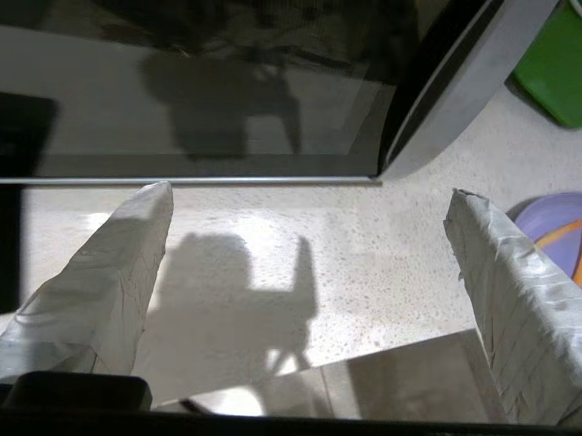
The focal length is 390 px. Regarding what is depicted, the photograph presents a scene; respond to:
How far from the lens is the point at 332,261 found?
0.361m

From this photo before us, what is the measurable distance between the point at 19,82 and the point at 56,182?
120mm

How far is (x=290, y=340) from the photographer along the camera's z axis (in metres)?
0.335

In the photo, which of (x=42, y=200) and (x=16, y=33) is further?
(x=42, y=200)

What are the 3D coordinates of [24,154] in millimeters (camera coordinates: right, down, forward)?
(-230, -55, 326)

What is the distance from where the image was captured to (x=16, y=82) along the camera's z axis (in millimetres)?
250

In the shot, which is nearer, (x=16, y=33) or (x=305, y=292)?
(x=16, y=33)

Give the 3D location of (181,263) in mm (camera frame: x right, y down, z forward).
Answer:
(-99, 41, 349)

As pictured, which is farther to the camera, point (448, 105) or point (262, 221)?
point (262, 221)

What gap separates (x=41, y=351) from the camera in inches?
2.50

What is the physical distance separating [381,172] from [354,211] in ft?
0.148

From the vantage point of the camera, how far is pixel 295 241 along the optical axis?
14.37 inches

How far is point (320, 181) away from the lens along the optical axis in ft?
1.232

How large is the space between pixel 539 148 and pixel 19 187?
0.538 metres

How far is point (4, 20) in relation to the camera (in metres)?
0.208

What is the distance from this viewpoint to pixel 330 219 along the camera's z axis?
0.376 meters

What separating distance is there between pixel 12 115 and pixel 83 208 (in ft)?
0.350

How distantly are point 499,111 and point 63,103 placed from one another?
17.07 inches

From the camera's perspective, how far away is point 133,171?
0.348 m

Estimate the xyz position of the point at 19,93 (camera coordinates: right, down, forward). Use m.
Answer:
(-0.187, -0.086, 0.260)

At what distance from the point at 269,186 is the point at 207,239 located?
7.9 cm
